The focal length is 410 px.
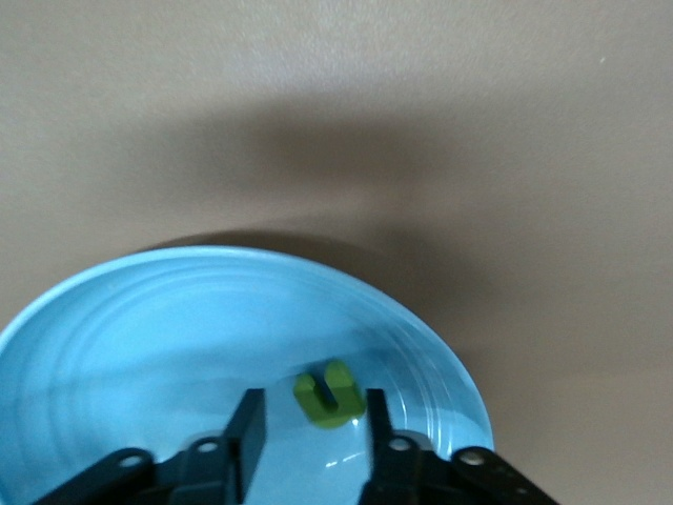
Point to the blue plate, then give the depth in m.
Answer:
(127, 348), 0.151 m

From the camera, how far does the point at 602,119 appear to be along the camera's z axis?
5.28 inches

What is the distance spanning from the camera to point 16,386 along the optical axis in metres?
0.146

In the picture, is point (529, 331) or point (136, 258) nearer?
point (136, 258)

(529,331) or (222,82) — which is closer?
(222,82)

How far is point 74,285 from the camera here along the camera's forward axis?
0.420 feet

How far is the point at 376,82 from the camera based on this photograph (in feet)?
0.425

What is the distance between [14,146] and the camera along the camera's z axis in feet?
0.445

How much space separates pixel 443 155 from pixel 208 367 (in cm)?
11.7

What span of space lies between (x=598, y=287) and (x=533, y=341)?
0.032 meters

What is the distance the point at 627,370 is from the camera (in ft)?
0.561

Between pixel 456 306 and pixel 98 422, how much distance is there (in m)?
0.151

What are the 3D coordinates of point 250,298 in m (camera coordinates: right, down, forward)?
(-0.031, 0.014, 0.143)

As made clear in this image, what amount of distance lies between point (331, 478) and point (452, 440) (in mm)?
57

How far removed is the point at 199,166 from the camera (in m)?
0.138

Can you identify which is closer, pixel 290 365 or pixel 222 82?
pixel 222 82

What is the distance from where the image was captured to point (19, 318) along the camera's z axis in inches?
5.19

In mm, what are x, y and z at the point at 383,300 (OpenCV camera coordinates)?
(14, 14, 129)
